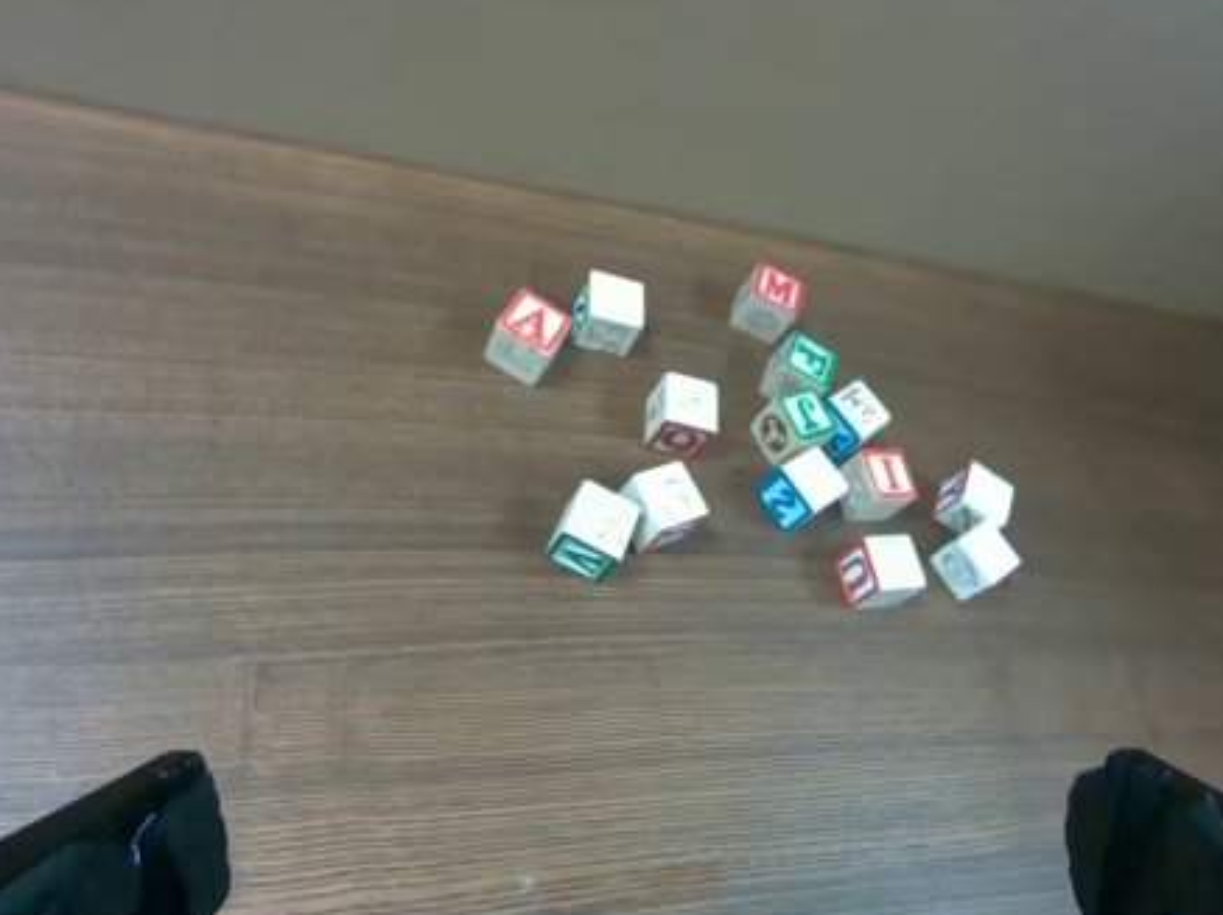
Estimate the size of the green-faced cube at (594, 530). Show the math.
Actual size ≈ 4.0 cm
Edge pixels: (574, 571), (613, 494)
Apparent size = √((613 - 574)² + (571 - 494)²) = 86 px
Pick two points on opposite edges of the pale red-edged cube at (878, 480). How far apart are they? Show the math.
Actual size ≈ 3.8 cm
Edge pixels: (876, 448), (881, 518)
Apparent size = √((881 - 876)² + (518 - 448)²) = 70 px
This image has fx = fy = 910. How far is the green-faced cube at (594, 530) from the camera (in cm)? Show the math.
Distance = focal length × actual size / apparent size = 910 × 4.0 / 86 = 42.3 cm
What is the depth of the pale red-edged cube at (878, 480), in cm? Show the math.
Distance = focal length × actual size / apparent size = 910 × 3.8 / 70 = 49.4 cm
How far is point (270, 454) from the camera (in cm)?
39.7
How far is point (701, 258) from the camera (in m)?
0.562
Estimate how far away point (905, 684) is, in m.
0.470
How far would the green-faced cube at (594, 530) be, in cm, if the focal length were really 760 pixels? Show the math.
Distance = focal length × actual size / apparent size = 760 × 4.0 / 86 = 35.3 cm
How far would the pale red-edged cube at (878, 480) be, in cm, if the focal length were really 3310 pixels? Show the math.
Distance = focal length × actual size / apparent size = 3310 × 3.8 / 70 = 179.7 cm
